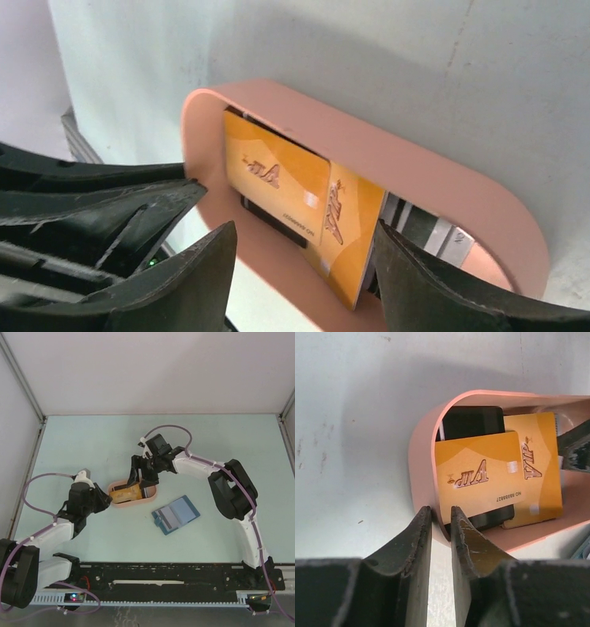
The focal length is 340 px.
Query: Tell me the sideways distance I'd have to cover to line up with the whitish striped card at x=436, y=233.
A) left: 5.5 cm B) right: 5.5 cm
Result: B
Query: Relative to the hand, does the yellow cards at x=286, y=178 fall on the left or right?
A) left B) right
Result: A
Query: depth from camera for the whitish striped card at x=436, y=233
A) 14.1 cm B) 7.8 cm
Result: A
